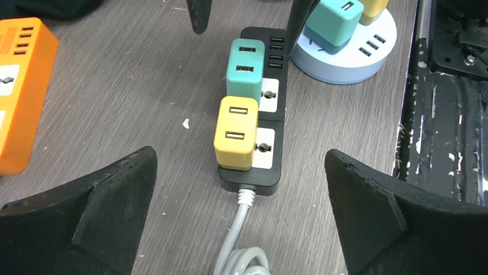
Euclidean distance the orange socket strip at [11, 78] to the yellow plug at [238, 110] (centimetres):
22
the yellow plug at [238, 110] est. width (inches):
1
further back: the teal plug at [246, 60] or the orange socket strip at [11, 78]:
orange socket strip
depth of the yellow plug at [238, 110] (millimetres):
189
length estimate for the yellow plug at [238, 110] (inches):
2
